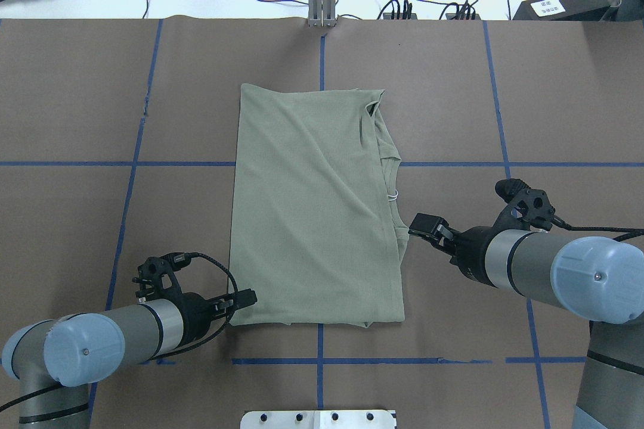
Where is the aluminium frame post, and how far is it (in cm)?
(321, 13), 99.1 cm
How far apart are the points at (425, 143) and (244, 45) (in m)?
0.497
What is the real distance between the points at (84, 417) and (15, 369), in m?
0.105
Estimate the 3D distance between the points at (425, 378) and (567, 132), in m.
0.626
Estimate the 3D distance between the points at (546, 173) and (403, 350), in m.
0.491
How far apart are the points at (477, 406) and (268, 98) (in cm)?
74.5
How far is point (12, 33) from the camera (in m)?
1.022
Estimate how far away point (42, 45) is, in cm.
100.1
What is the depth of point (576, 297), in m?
0.379
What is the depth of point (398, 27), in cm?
103.2
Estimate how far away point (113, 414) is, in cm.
72.1
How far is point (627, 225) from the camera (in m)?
0.856
